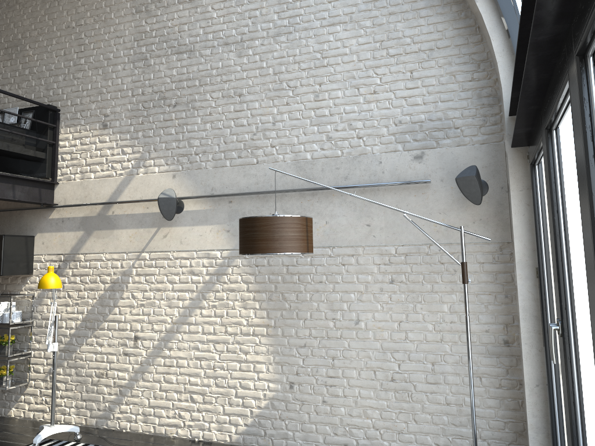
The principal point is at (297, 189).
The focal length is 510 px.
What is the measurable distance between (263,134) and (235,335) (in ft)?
6.14

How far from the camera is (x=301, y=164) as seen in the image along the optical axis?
15.2 ft

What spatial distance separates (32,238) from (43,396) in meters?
1.66

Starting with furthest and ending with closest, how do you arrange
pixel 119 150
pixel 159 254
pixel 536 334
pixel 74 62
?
pixel 74 62, pixel 119 150, pixel 159 254, pixel 536 334

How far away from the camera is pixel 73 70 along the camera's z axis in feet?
18.9

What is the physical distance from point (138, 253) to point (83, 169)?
1175 mm

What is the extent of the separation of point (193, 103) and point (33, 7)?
2630 millimetres

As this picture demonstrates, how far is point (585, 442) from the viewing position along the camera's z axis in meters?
2.32

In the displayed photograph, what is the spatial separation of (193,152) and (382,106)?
190 cm

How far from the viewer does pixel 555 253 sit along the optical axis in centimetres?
245

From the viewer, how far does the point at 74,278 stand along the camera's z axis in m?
5.41

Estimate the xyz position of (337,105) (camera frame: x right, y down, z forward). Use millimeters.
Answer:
(361, -752, 4593)

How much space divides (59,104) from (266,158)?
105 inches

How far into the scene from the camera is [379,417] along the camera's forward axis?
13.6 feet

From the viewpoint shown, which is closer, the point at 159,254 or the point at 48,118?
the point at 159,254

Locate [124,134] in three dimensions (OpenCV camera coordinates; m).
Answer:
(-1.82, -0.58, 5.41)

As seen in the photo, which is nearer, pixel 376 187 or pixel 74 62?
pixel 376 187

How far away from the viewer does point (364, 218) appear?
4382 millimetres

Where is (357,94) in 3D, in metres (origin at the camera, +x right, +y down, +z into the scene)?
(0.53, -0.84, 4.54)

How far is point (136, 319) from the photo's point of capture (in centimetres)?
507

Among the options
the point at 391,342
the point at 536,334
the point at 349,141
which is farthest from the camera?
the point at 349,141

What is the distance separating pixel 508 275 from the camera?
394 centimetres
